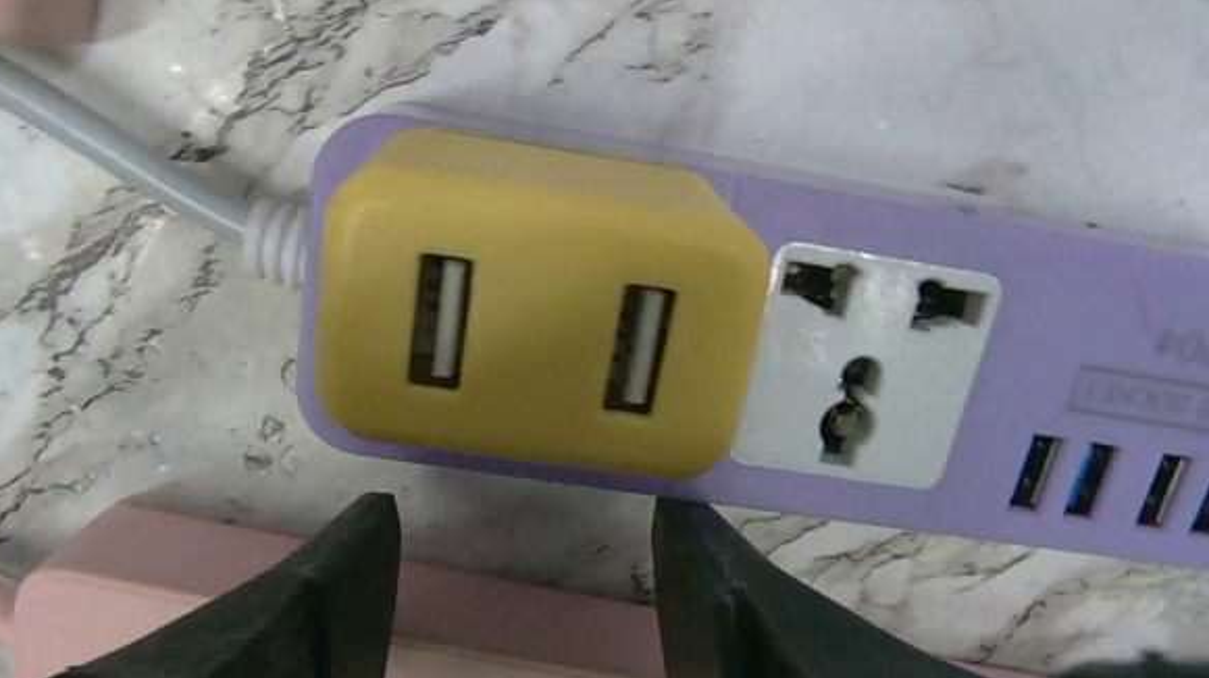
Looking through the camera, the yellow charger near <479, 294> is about 0.091m away.
